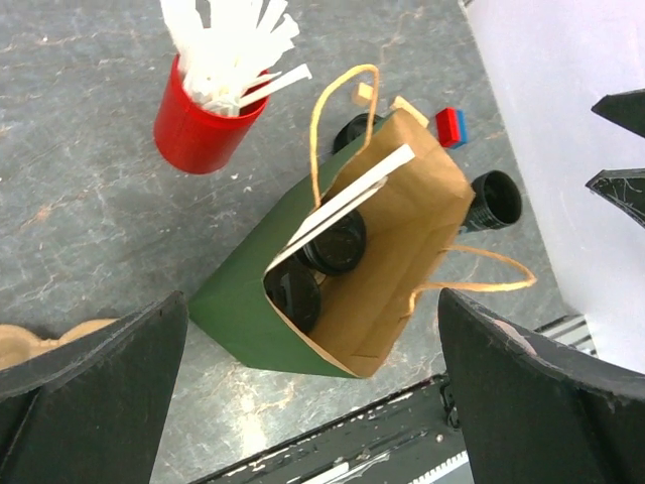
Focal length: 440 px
How far does the spot at <440, 138> lie from the point of view of this shot? Reply in plain English.
Close to 31.5 in.
Camera-wise, the spot at <527, 123> or the spot at <371, 187>, which is closer? Reply in plain English.
I'd say the spot at <371, 187>.
Is the spot at <638, 20> or the spot at <266, 402> the nearer one? Reply in plain English.
That would be the spot at <266, 402>.
the spot at <96, 428> further from lens than the spot at <146, 142>
No.
